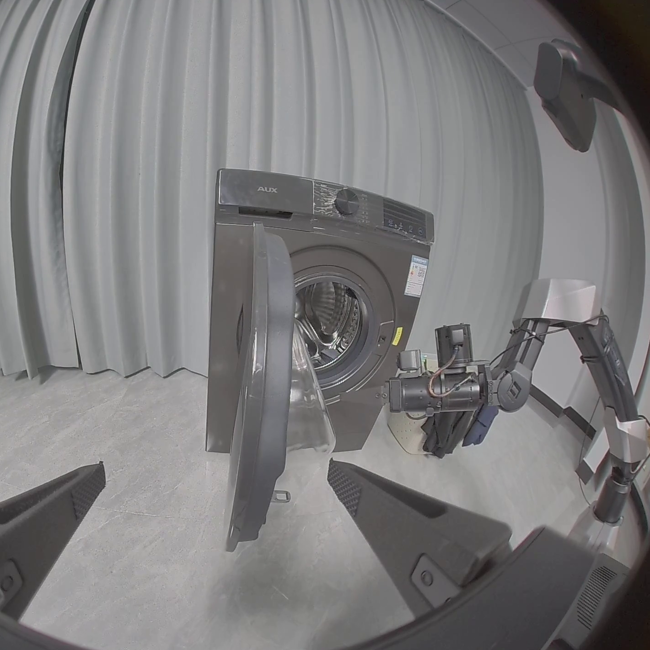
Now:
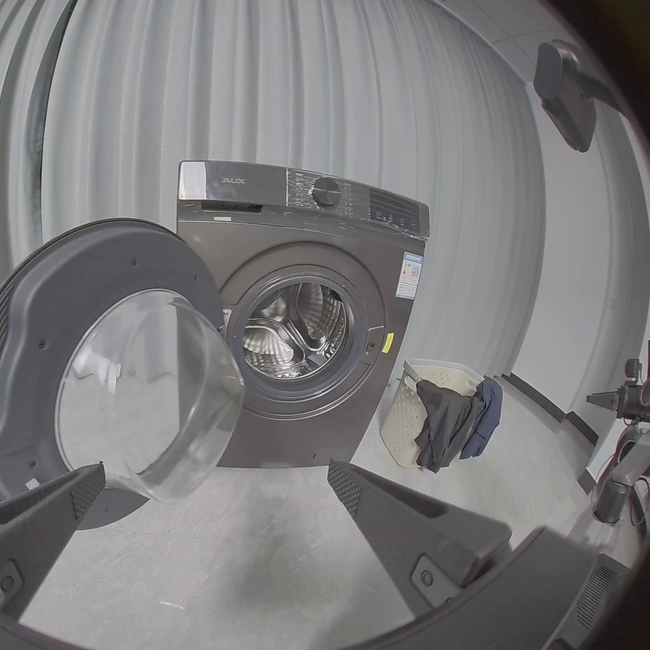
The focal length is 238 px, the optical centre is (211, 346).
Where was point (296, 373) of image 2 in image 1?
[310, 366]
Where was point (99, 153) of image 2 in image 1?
[120, 154]
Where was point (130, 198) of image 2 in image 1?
[152, 199]
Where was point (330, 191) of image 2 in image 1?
[350, 202]
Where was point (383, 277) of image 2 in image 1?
[394, 277]
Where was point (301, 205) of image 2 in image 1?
[325, 213]
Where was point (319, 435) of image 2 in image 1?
[335, 422]
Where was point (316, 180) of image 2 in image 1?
[338, 191]
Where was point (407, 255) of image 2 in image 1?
[414, 258]
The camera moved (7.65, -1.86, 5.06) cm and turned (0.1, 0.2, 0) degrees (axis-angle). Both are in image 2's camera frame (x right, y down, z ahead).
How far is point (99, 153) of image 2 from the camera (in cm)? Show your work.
Match in image 1: (120, 154)
Lens distortion: too large to triangulate
Depth by eye ≈ 75.9 cm
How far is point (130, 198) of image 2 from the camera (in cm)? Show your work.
Match in image 1: (152, 199)
Lens distortion: too large to triangulate
Depth by eye ≈ 84.4 cm
